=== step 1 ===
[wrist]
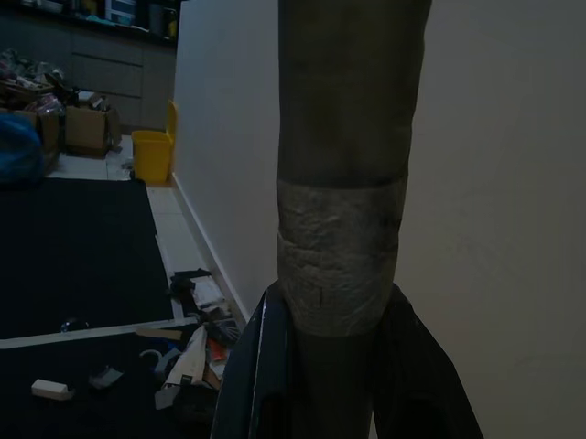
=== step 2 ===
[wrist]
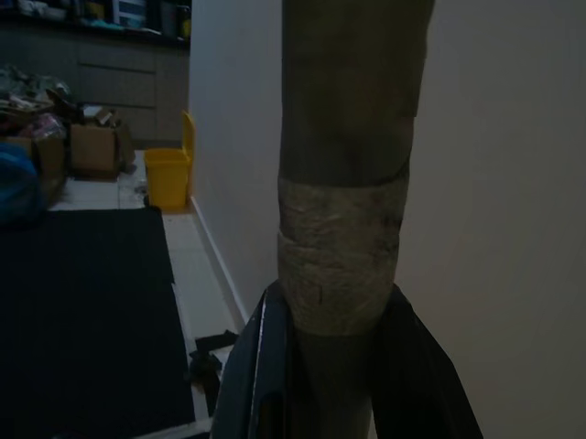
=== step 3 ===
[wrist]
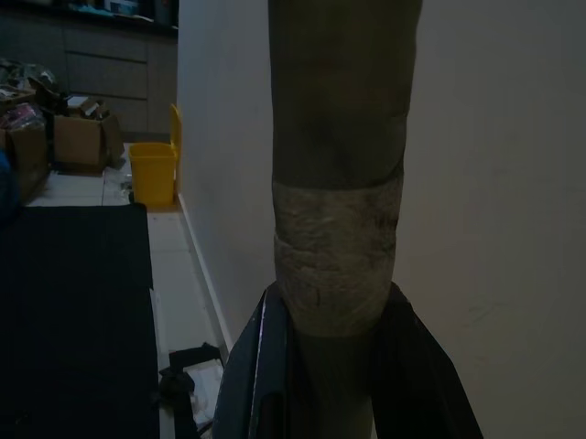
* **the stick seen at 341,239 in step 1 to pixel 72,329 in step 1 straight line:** 124 cm.
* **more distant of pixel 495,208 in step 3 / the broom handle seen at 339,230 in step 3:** Pixel 495,208 in step 3.
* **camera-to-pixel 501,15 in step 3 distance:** 26 cm.
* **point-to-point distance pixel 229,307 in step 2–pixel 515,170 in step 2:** 106 cm.
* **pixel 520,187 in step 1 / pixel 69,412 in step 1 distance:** 102 cm.
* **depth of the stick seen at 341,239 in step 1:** 7 cm.
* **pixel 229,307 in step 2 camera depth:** 125 cm.
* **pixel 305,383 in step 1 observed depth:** 8 cm.
